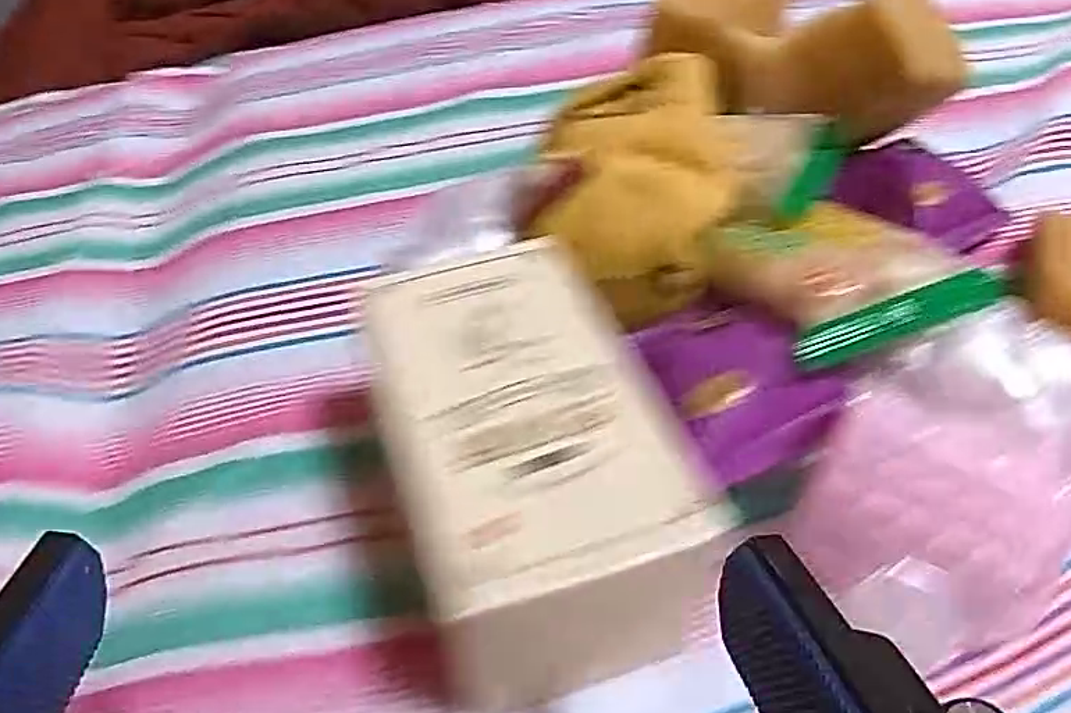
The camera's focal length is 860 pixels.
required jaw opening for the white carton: 2.2 in
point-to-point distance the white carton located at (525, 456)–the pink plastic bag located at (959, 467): 3.7 in
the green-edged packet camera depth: 7.4 in
